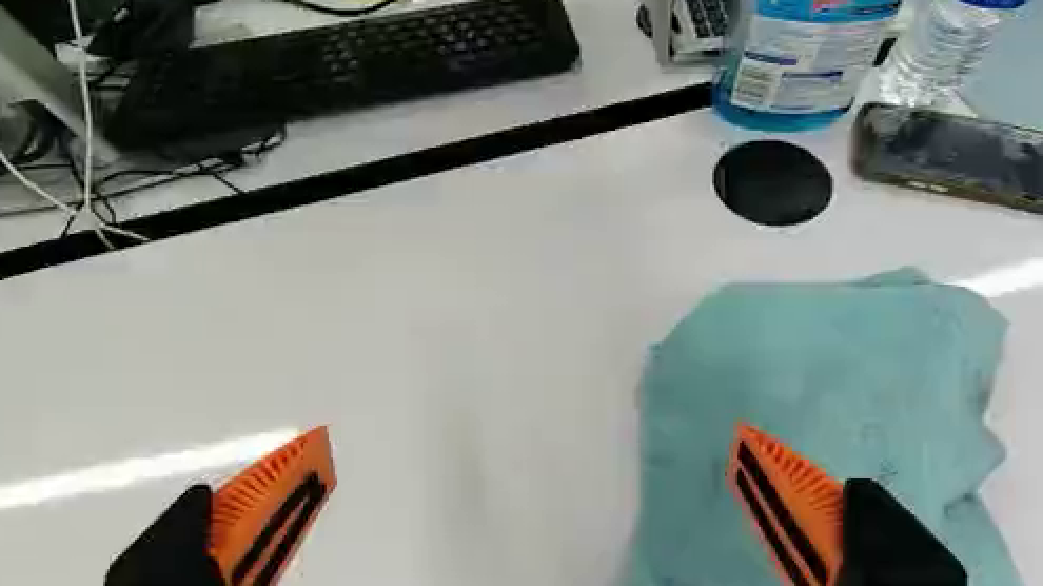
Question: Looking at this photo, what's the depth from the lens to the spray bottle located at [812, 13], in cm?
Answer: 33.7 centimeters.

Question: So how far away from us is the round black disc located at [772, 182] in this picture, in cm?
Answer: 40.3 centimeters.

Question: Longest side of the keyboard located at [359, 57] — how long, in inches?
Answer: 17.1 inches.

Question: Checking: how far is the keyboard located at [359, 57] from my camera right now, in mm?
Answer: 477 millimeters.

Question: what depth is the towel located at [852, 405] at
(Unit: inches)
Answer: 10.9 inches.

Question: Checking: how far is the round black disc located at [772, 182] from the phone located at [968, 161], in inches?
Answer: 5.7 inches.

